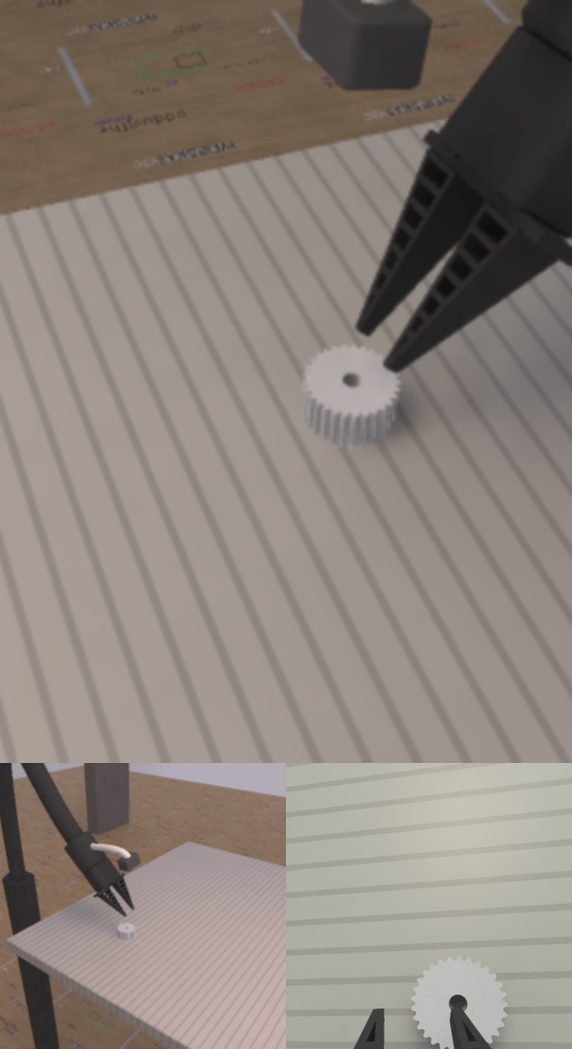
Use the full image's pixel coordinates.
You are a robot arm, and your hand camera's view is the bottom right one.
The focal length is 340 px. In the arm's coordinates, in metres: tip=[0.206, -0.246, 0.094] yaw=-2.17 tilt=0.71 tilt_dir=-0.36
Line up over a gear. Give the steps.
Gear: pixel (465, 985)
Going straight down, the gripper lands at: (426, 1005)
Gap right in the image: about 0.018 m
Gap up in the image: about 0.010 m
Image right, in the arm's axes = (cos(yaw), sin(yaw)) = (cos(-2.17), sin(-2.17)) = (-0.564, -0.826)
Image up, in the arm's axes = (-sin(yaw), cos(yaw)) = (0.826, -0.564)
Move = gap right * image right + gap up * image up = 0.018 * (-0.564, -0.826) + 0.010 * (0.826, -0.564) = (-0.002, -0.021) m
Target = tip + move = (0.206, -0.246) + (-0.002, -0.021) = (0.204, -0.267) m
Distance to move = sqrt((-0.002)^2 + (-0.021)^2) = 0.021 m
Lined up to begin with (within 0.02 m)? 0.021 >= 0.02, so no
